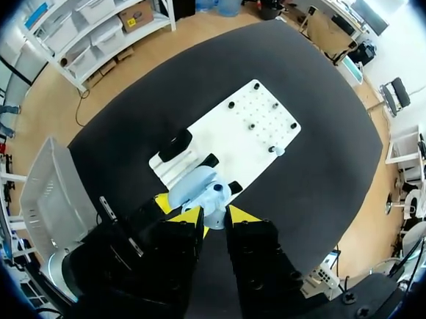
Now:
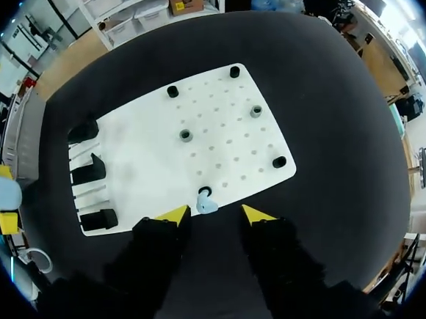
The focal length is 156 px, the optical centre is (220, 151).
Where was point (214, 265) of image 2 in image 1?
[287, 187]
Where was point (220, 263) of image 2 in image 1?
[289, 185]
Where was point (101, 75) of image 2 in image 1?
[147, 103]
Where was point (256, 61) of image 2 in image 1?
[260, 74]
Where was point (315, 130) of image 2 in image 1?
[301, 106]
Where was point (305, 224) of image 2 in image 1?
[314, 151]
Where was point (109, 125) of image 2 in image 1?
[194, 136]
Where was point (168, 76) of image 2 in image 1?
[217, 95]
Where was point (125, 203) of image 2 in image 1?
[231, 176]
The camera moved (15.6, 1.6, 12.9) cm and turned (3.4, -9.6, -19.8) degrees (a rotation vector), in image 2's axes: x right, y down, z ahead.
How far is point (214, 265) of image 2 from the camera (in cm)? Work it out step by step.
Match in image 1: (287, 187)
Lens distortion: too large to triangulate
Depth by eye ≈ 13.9 cm
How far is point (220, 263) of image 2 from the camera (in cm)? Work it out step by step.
Match in image 1: (289, 185)
Lens distortion: too large to triangulate
Depth by eye ≈ 13.9 cm
